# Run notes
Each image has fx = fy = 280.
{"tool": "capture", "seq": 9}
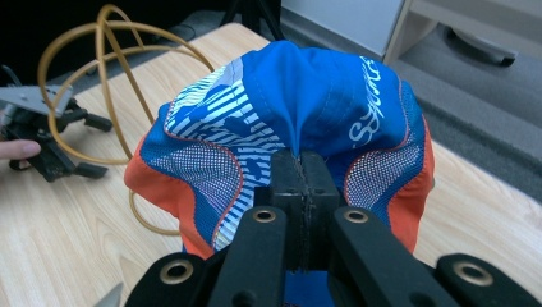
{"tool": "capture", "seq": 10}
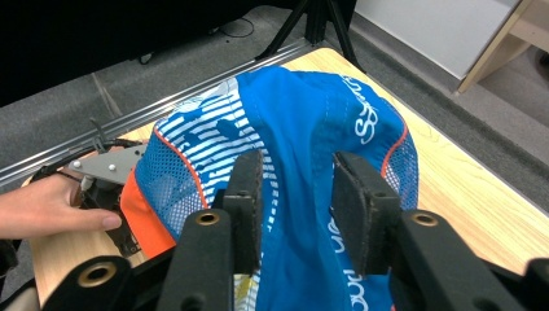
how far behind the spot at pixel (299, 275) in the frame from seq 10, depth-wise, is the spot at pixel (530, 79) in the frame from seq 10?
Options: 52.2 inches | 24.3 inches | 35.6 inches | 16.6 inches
52.2 inches
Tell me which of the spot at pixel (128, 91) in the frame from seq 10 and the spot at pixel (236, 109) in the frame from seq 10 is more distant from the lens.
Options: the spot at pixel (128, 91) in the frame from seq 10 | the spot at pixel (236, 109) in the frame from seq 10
the spot at pixel (128, 91) in the frame from seq 10
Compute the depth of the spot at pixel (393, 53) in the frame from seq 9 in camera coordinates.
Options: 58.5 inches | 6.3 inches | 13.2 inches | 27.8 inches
58.5 inches
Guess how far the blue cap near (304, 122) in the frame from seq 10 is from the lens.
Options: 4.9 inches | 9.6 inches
4.9 inches
